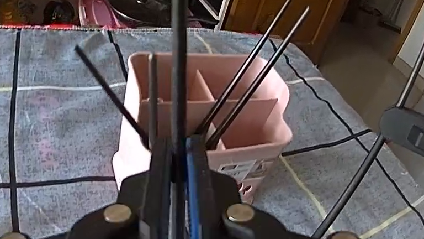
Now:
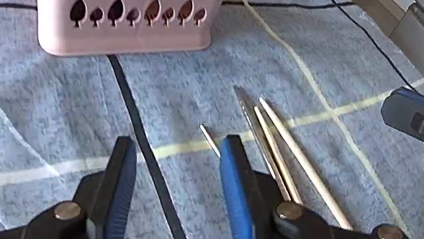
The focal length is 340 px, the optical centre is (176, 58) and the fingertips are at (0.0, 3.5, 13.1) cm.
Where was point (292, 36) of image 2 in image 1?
[315, 182]
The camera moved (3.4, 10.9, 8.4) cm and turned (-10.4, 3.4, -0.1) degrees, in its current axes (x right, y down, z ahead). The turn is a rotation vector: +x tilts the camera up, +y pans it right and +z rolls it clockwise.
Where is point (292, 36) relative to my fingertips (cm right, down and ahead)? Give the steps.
In image 1: (315, 182)
Lens distortion: too large to triangulate
Depth by eye ≈ 34.7 cm
Right of the camera ≈ 12.4 cm
Down from the camera ≈ -2.3 cm
Offset = (right, down, depth) - fingertips = (12.4, -2.3, 34.7) - (0.0, 3.5, 13.1) = (12.4, -5.8, 21.6) cm
Between the fingers? no
